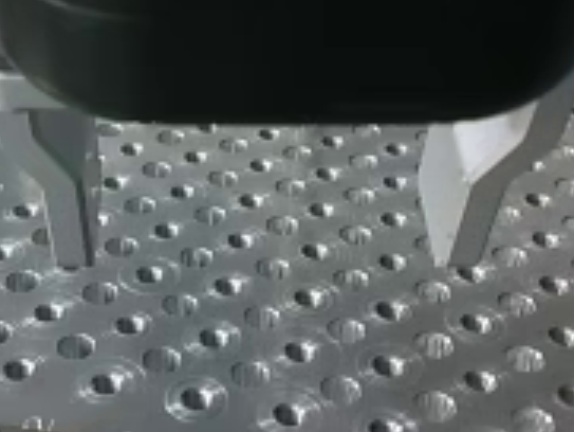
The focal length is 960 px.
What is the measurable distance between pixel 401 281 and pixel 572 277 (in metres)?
0.04

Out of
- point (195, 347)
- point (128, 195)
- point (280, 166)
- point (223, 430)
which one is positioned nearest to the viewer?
point (223, 430)

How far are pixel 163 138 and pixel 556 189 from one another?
118mm

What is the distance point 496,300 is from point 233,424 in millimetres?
79

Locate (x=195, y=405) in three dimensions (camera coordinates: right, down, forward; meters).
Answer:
(-0.020, 0.040, 0.205)

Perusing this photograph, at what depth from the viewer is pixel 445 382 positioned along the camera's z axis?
0.717ft

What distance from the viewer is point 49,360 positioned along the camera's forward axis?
8.34 inches

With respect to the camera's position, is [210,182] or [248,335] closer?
[248,335]

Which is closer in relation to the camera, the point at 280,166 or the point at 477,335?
the point at 477,335

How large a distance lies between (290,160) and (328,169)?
0.040ft

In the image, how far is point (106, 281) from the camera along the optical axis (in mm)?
237

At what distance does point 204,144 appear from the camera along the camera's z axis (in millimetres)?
296

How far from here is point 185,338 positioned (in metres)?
0.22

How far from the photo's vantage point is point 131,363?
21.3 cm

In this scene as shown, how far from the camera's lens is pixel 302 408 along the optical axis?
0.21m

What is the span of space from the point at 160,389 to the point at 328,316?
0.155ft

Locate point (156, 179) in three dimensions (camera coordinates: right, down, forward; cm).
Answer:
(-3.8, -1.1, 27.8)

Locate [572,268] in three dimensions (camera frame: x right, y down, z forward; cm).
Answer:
(7.4, 1.3, 25.9)

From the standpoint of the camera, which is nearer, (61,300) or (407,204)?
(61,300)

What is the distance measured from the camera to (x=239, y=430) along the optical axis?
0.20m

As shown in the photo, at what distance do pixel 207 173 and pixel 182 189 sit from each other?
1.2cm

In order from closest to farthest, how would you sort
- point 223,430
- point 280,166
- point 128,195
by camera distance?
point 223,430 → point 128,195 → point 280,166

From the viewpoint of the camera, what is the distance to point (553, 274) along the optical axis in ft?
0.84
